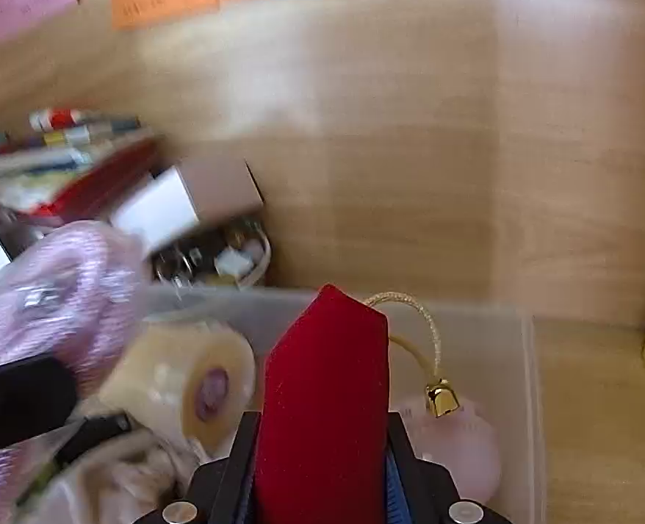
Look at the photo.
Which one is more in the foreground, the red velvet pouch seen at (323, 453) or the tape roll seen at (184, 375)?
The red velvet pouch sits closer.

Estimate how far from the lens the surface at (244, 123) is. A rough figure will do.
That's 29cm.

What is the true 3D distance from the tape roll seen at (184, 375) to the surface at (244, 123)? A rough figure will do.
The distance is about 17cm.

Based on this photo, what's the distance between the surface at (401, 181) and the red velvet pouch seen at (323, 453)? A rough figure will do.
Around 21cm.

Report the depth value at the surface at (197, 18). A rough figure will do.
About 26cm.

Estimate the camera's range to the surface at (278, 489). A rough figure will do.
The camera is 9cm from the surface at (278, 489).

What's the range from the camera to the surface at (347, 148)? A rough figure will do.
The surface at (347, 148) sits about 28cm away.

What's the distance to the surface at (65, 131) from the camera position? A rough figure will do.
28cm.

